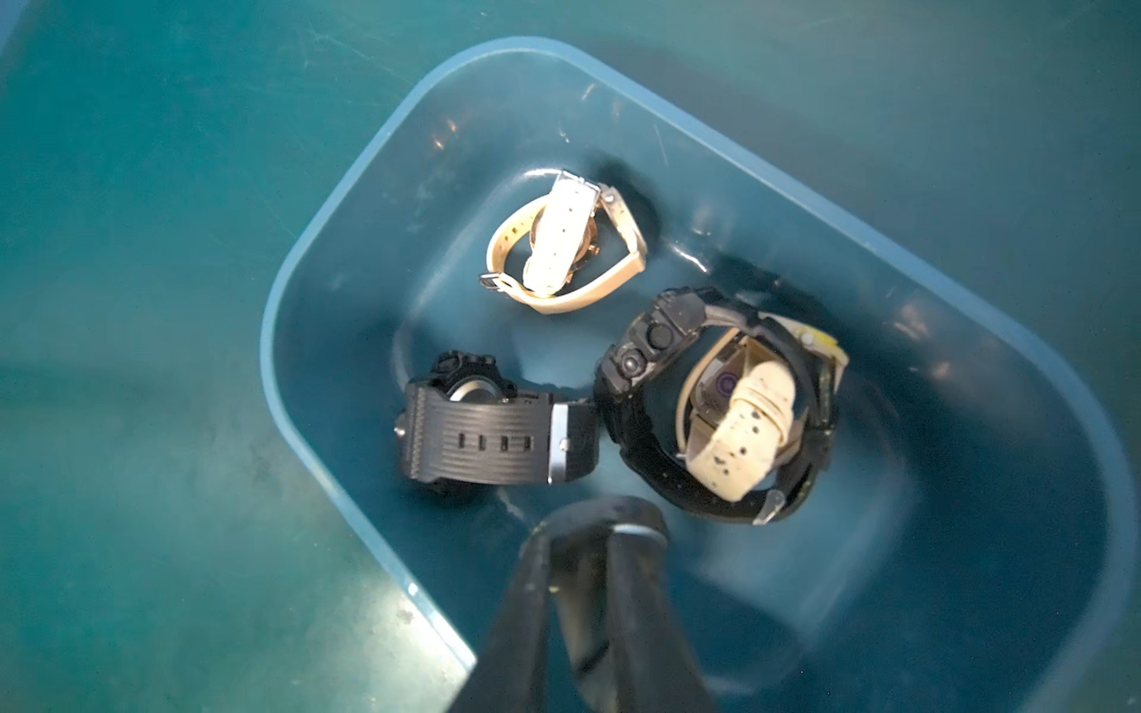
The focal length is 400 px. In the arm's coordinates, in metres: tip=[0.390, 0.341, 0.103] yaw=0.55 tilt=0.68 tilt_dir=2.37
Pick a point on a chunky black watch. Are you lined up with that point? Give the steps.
Chunky black watch: pixel (477, 432)
Going straight down, the gripper lands at: (589, 575)
Error right in the picture ≈ -0.040 m
Error up in the picture ≈ 0.030 m
Picture right, in the arm's axes = (cos(yaw), sin(yaw)) = (cos(0.55), sin(0.55)) = (0.853, 0.523)
Picture up, in the arm's axes = (-sin(yaw), cos(yaw)) = (-0.523, 0.853)
Move = error right · picture right + error up · picture up = -0.040 · (0.853, 0.523) + 0.030 · (-0.523, 0.853) = (-0.050, 0.005) m
Goal = tip + move = (0.390, 0.341) + (-0.050, 0.005) = (0.340, 0.346) m
Distance to move = √((-0.050)² + 0.005²) = 0.050 m
Lined up (within 0.02 m)? 0.050 ≥ 0.02, so no
